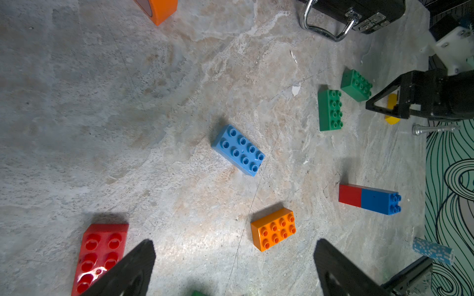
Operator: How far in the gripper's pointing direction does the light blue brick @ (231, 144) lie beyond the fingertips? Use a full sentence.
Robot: The remaining forward travel before the fingers are even with the light blue brick @ (231, 144) is 0.117 m.
